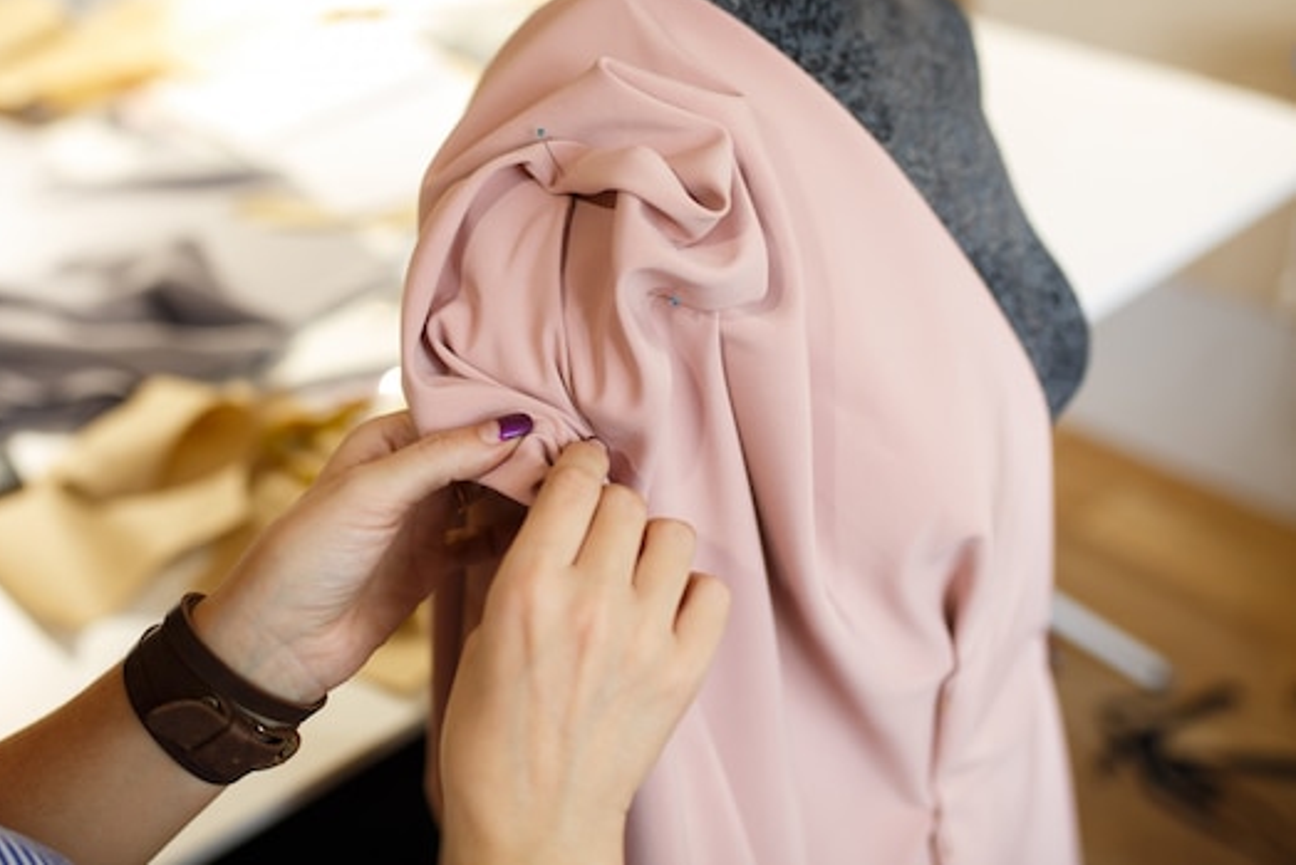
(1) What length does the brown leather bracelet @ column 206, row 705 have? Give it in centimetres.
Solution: It's about 6.1cm long.
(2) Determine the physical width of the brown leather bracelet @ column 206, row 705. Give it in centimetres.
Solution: About 3.4cm.
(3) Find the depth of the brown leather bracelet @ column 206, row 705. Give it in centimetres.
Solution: Roughly 66.8cm.
